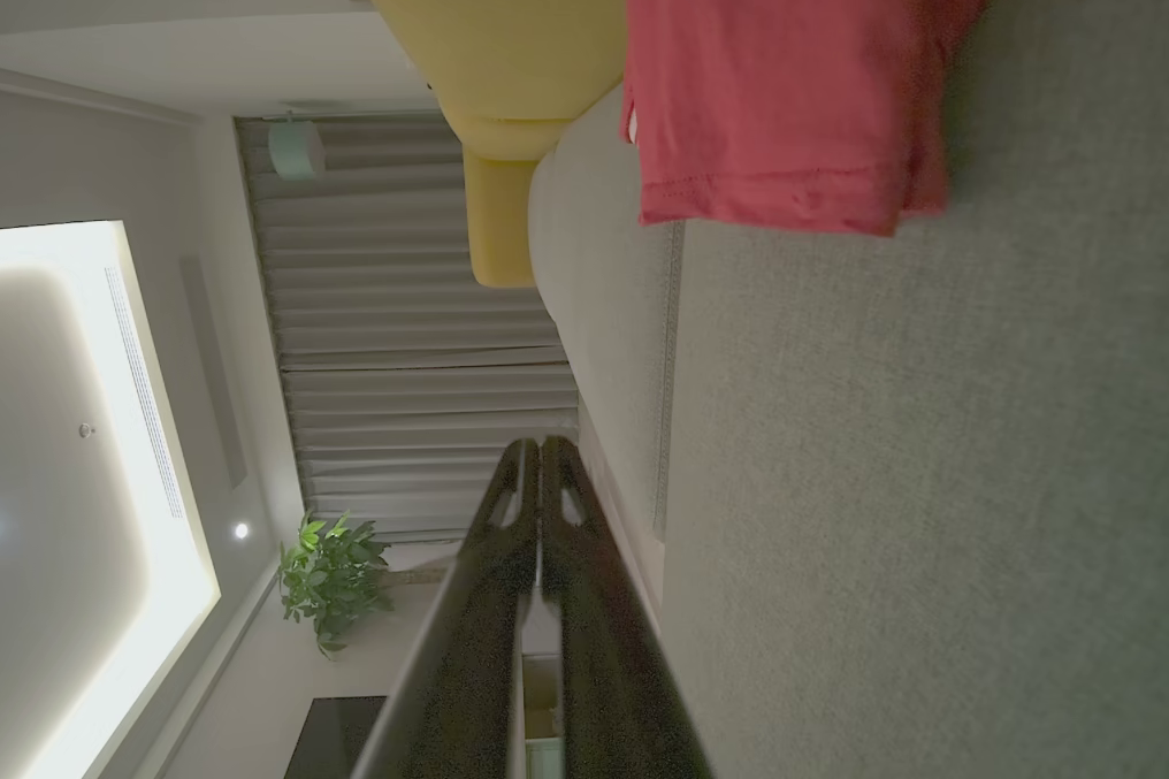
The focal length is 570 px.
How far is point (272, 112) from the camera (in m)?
3.166
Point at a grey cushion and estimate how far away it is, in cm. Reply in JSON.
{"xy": [608, 262], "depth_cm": 66.9}
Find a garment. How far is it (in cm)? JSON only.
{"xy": [792, 46], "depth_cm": 14.3}
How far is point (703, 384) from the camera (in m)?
0.318
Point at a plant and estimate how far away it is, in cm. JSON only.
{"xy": [331, 567], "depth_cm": 341.1}
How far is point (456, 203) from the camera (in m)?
3.520
